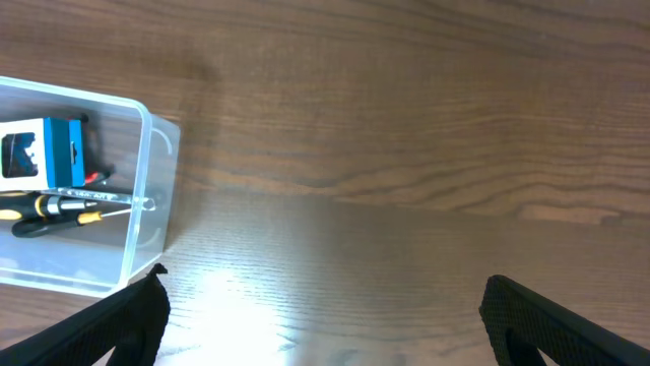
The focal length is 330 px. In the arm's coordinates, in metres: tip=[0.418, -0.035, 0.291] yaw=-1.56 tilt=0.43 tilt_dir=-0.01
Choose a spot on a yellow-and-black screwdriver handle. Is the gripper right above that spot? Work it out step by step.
Yellow-and-black screwdriver handle: at (21, 204)
Where the gripper would land: (320, 210)
Error right in the picture ~ -0.336 m
Error up in the picture ~ 0.007 m
Picture right, in the arm's axes = (cos(yaw), sin(yaw)) = (cos(-1.56), sin(-1.56)) = (0.011, -1.000)
Picture up, in the arm's axes = (-sin(yaw), cos(yaw)) = (1.000, 0.011)
Move = error right * picture right + error up * picture up = -0.336 * (0.011, -1.000) + 0.007 * (1.000, 0.011) = (0.003, 0.336) m
New position = tip + move = (0.418, -0.035) + (0.003, 0.336) = (0.421, 0.301) m
Distance to move = sqrt(0.003**2 + 0.336**2) = 0.336 m
Lined up (within 0.02 m)? 0.336 >= 0.02, so no
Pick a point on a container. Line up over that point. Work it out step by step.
Container: at (82, 260)
Where the gripper would land: (320, 210)
Error right in the picture ~ -0.291 m
Error up in the picture ~ -0.064 m
Picture right, in the arm's axes = (cos(yaw), sin(yaw)) = (cos(-1.56), sin(-1.56)) = (0.011, -1.000)
Picture up, in the arm's axes = (-sin(yaw), cos(yaw)) = (1.000, 0.011)
Move = error right * picture right + error up * picture up = -0.291 * (0.011, -1.000) + (-0.064) * (1.000, 0.011) = (-0.067, 0.290) m
New position = tip + move = (0.418, -0.035) + (-0.067, 0.290) = (0.351, 0.255) m
Distance to move = sqrt((-0.067)**2 + 0.290**2) = 0.298 m
Lined up to begin with (within 0.02 m)? 0.298 >= 0.02, so no
